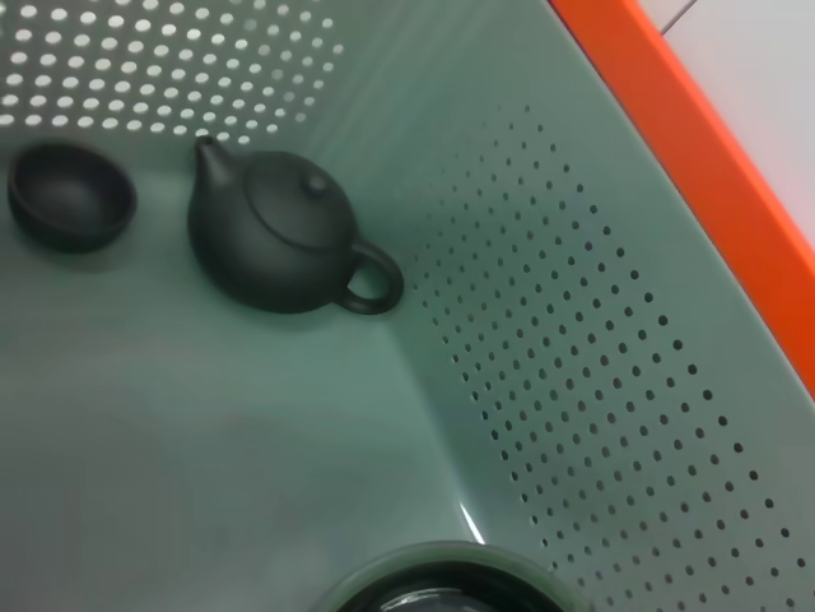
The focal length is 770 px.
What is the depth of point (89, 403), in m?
0.292
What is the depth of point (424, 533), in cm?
34.2
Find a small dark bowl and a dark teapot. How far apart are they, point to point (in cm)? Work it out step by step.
Small dark bowl: at (70, 198), depth ≈ 31.6 cm
Dark teapot: at (275, 236), depth ≈ 32.8 cm
Difference across the image ≈ 8.2 cm
Depth difference = 32.8 - 31.6 = 1.2 cm
Distance = √(difference across the image² + depth difference²) = √(8.2² + 1.2²) = 8.3 cm
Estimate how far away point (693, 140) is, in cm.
26.6
